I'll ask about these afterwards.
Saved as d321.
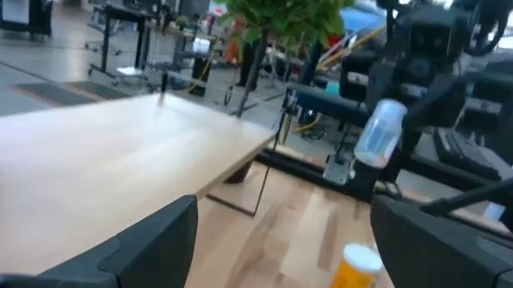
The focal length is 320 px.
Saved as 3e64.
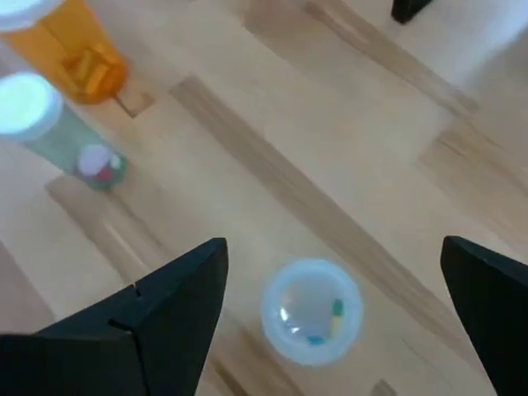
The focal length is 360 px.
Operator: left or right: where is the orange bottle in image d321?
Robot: right
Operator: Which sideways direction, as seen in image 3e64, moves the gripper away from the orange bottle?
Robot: right
